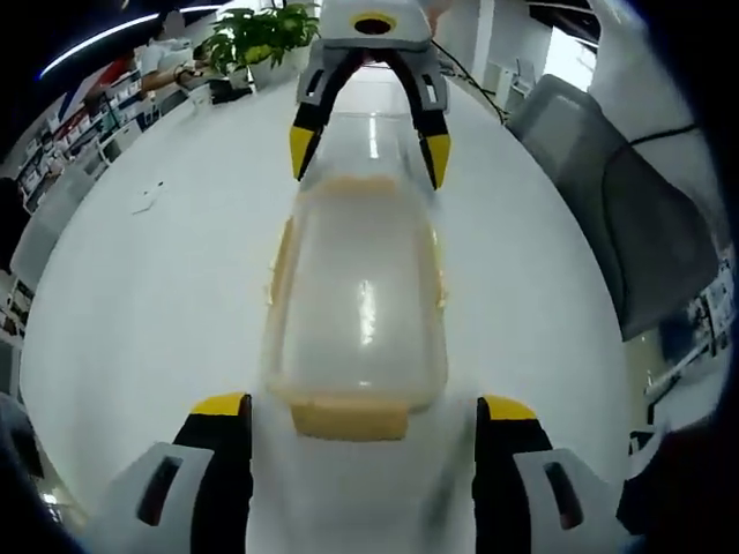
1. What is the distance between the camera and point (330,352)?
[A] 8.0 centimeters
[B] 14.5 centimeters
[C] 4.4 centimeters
B
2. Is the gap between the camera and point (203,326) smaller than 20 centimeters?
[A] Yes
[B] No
A
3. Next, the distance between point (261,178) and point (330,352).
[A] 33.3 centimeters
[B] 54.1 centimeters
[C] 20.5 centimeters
C
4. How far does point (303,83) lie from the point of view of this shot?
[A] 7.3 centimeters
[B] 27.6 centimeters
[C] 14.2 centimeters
C
